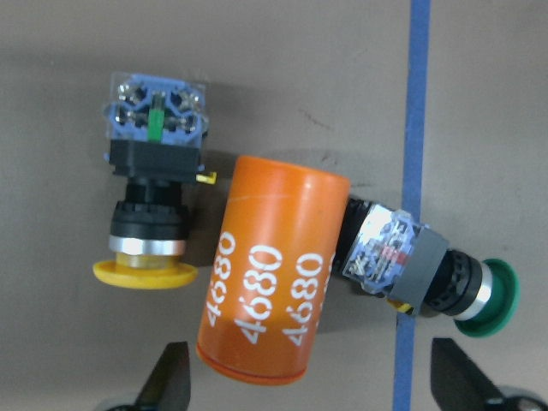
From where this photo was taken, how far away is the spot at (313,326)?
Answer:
15.0 cm
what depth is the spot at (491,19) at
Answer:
19.1 cm
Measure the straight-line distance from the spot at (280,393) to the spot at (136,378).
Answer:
6.7 cm
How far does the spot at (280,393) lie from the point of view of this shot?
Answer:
19.0 cm
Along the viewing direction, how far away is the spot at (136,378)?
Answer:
17.8 cm
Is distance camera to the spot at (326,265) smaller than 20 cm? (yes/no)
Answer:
yes
